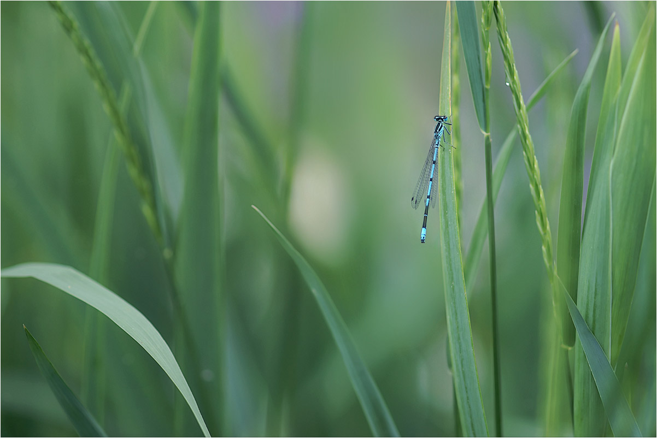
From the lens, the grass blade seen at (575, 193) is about 11.4 centimeters away.
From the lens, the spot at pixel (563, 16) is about 16.6 centimeters away.
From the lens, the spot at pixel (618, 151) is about 11.8 centimeters away.
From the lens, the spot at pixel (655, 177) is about 11.8 centimeters away.
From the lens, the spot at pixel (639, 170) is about 11.6 centimeters away.
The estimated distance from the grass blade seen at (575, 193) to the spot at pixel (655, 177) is 2.6 centimeters.
